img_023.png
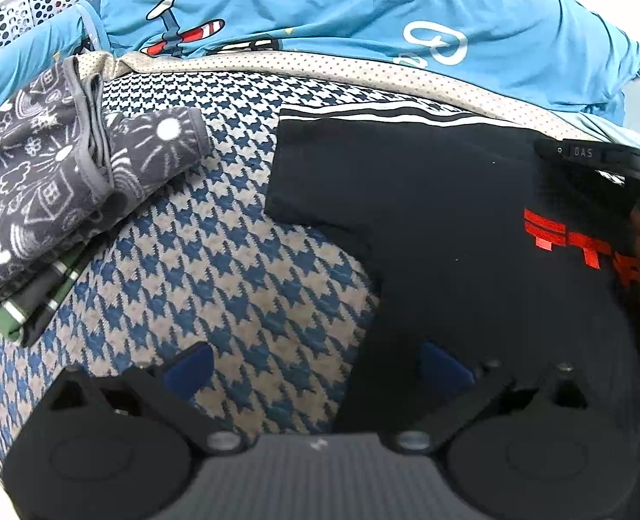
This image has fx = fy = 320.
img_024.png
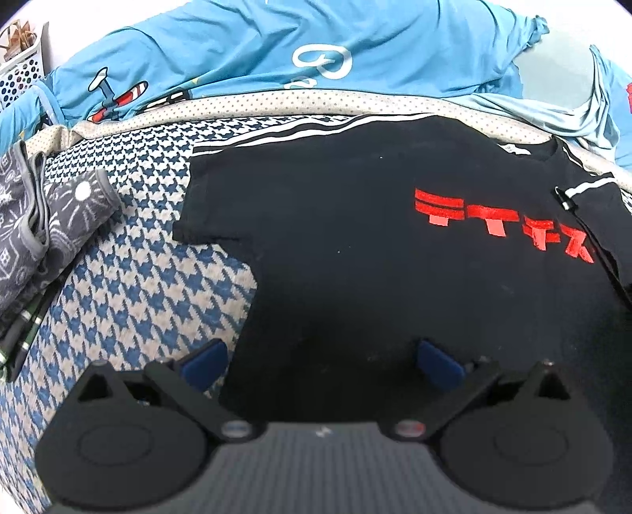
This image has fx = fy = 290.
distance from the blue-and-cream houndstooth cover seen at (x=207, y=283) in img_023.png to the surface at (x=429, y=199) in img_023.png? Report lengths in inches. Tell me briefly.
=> 6.2 inches
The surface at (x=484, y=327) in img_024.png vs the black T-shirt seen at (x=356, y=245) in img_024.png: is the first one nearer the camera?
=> yes
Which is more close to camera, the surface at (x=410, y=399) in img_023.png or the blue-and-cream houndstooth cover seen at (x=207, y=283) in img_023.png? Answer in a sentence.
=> The surface at (x=410, y=399) in img_023.png is closest.
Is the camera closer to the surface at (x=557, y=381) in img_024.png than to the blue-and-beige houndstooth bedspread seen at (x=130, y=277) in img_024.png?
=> yes
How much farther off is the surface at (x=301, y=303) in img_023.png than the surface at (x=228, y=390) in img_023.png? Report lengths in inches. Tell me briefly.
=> Around 1.2 inches, I think.
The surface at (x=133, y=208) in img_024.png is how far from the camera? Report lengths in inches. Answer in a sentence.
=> It's 9.6 inches away.
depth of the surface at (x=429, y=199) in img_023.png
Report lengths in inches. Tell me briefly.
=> Somewhere near 8.4 inches.
